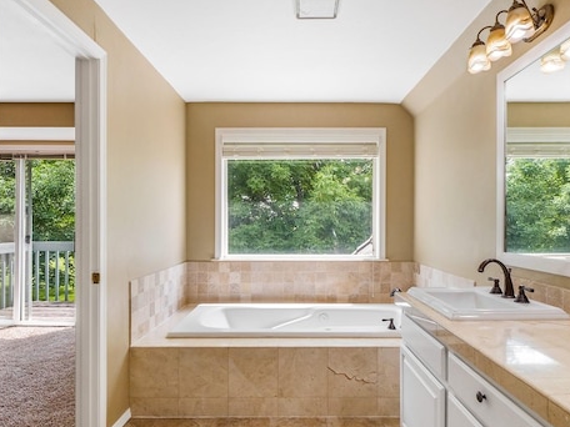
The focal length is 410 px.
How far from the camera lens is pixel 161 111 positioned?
10.5 feet

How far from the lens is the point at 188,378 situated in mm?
2573

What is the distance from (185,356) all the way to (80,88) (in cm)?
166

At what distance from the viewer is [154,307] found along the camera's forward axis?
298 centimetres

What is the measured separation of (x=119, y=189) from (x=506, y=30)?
2.14 meters

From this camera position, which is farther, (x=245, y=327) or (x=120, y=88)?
(x=245, y=327)

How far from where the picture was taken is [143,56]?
2784 millimetres

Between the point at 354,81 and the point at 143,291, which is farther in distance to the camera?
the point at 354,81

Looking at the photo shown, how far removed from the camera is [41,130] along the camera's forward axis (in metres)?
4.26

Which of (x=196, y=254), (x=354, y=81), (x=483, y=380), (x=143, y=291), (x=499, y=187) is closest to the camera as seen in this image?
(x=483, y=380)

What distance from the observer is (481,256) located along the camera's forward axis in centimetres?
243

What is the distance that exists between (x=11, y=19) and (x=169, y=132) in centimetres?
124

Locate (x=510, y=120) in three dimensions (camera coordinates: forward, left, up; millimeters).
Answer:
(2102, -1163, 479)

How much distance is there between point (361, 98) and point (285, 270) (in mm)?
1720

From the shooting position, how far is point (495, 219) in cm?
226

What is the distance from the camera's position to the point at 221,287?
12.5 feet

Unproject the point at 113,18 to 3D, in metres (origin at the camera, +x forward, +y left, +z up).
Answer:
(2.30, 0.94, 1.07)

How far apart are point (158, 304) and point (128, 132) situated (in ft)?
4.18

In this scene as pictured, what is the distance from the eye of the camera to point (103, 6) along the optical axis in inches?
86.1

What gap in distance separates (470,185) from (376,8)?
1219 millimetres

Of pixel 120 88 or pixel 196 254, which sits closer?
pixel 120 88

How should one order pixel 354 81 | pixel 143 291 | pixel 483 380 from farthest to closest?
pixel 354 81 > pixel 143 291 > pixel 483 380

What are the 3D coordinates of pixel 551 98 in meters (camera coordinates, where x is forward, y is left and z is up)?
(1.74, -1.14, 0.49)
